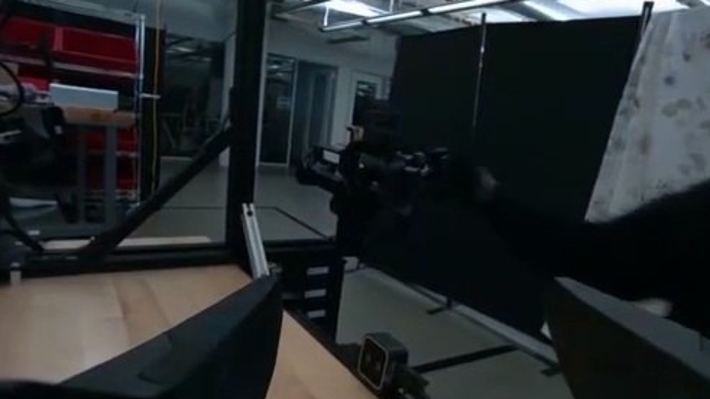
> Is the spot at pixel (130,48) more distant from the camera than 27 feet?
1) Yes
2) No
2)
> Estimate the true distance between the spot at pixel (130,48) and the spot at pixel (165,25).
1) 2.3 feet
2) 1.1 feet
1)
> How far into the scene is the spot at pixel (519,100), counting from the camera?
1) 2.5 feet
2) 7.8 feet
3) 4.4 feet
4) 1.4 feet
2)
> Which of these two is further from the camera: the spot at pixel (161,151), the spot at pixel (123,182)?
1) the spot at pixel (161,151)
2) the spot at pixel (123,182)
1)
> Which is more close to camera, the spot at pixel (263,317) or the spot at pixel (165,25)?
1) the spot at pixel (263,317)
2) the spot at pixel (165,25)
1)
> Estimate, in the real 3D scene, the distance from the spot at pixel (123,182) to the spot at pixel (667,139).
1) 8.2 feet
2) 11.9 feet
2)
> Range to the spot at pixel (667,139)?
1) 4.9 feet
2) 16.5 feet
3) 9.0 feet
1)
